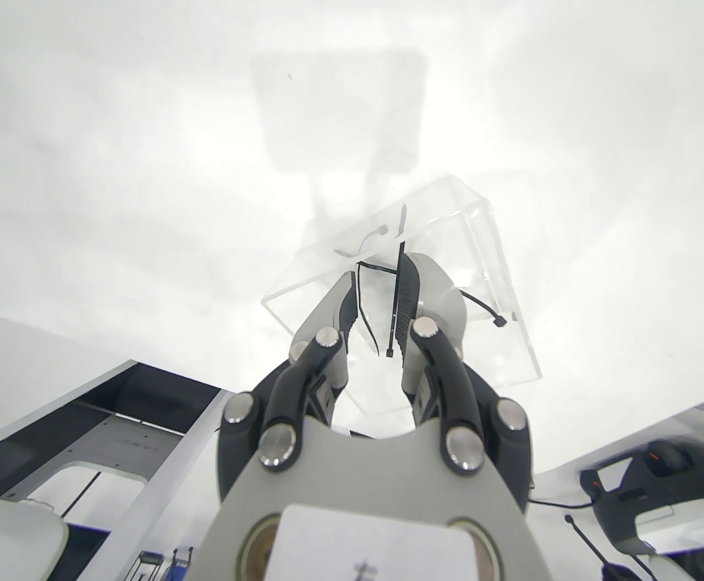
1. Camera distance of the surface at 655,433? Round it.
136 cm
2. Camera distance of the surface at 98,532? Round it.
28 cm
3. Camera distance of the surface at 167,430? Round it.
56 cm
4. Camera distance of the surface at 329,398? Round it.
8 cm
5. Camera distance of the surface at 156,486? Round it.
34 cm
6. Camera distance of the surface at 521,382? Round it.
18 cm
